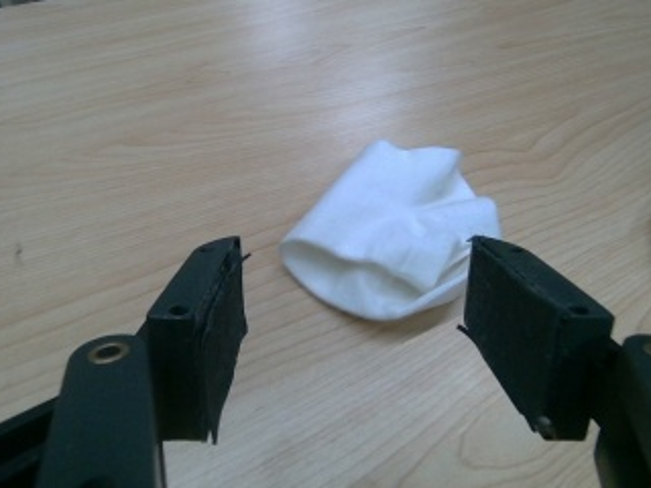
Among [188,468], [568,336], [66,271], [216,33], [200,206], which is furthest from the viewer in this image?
[216,33]

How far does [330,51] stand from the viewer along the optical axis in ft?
1.113

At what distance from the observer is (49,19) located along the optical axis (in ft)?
1.189

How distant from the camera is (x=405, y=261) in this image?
19.1 cm

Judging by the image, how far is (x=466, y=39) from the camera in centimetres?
35.8

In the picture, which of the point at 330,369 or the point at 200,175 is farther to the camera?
the point at 200,175

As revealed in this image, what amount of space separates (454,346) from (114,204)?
18.6 cm

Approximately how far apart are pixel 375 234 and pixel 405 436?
8.4 cm

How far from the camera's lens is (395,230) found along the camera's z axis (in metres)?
0.202

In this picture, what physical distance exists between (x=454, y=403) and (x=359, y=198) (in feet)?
0.326

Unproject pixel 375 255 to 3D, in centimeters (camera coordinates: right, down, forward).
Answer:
(2.1, 0.5, 19.2)

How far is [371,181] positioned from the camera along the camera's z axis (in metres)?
0.221

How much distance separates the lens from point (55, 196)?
9.30 inches

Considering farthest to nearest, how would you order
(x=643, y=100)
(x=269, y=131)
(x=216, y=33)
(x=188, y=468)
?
(x=216, y=33), (x=643, y=100), (x=269, y=131), (x=188, y=468)

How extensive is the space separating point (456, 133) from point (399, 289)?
0.452 feet

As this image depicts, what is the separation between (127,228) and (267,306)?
88 mm

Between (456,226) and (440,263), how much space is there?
0.095 feet

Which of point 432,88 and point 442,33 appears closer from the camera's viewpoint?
point 432,88

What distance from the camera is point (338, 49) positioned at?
13.48 inches

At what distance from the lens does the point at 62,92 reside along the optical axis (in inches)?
11.66

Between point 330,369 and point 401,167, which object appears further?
point 401,167

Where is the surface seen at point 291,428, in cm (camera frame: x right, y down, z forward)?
(-1.3, 7.0, 16.7)

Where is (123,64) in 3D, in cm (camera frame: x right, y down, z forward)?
(-15.1, -13.4, 32.2)
